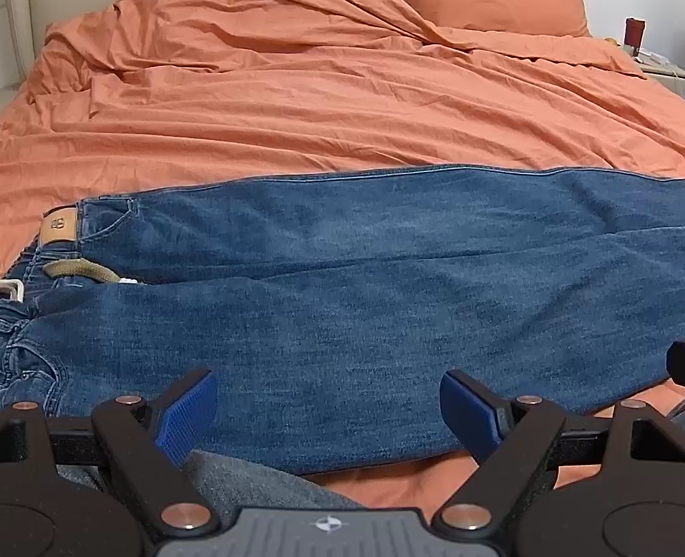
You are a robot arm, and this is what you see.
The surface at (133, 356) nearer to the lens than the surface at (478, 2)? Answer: Yes
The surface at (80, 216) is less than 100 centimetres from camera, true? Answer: Yes
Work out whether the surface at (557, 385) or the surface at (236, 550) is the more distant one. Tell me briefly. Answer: the surface at (557, 385)
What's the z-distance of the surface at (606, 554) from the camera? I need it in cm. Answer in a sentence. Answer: It's roughly 4.8 centimetres from the lens.
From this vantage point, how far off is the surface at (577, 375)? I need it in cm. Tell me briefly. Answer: About 34.7 centimetres from the camera.
